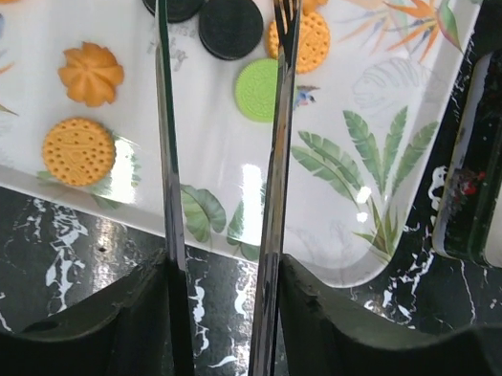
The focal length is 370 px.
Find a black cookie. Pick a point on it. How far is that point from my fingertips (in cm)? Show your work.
Where the fingertips would meet: pixel (227, 257), depth ≈ 14.9 cm
Black cookie: pixel (231, 24), depth ≈ 25.9 cm
Forward = object depth - fingertip depth = 25.9 - 14.9 = 11.0 cm
Right of the fingertips ≈ 0.2 cm
Down from the fingertips ≈ -14.8 cm
Distance = √(forward² + right² + down²) = √(11.0² + 0.2² + (-14.8)²) = 18.4 cm
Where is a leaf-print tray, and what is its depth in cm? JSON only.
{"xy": [371, 105], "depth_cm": 29.1}
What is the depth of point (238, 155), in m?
0.281
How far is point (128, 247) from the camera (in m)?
0.285
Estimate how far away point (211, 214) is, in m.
0.283
